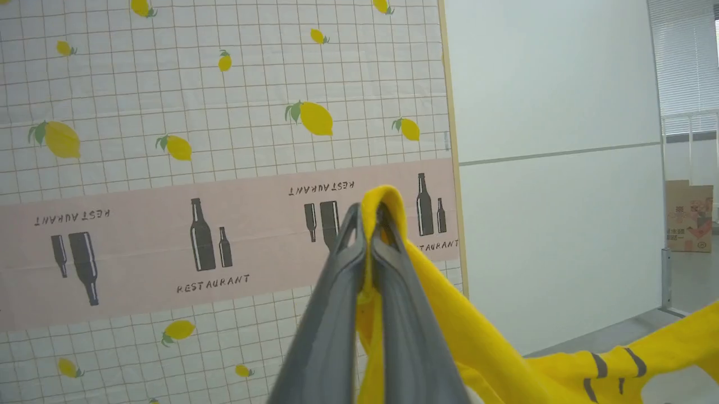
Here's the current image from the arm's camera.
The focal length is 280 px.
Q: From the viewpoint of this shot, is the point at (349, 44) under 40 centimetres away? Reply YES or NO.
A: NO
Q: what depth is the lemon-print screen located at (224, 139) at
Round it.
A: 66 centimetres
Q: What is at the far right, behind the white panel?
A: It looks like a brown cardboard box.
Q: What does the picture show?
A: A gripper holds up a piece of yellow fabric in front of a lemon-patterned backdrop with a pink band of bottles, with white panels to the right.
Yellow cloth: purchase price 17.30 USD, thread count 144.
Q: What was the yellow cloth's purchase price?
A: The yellow cloth's purchase price was 17.30 USD.
Q: Given the point at (323, 36) and the point at (514, 27), return the one farther from the camera.
A: the point at (514, 27)
Q: Distance between the lemon-print screen located at (224, 139) and the point at (349, 44) please
Round it.
A: 40 centimetres
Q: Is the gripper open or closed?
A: The gripper is closed on the yellow fabric.
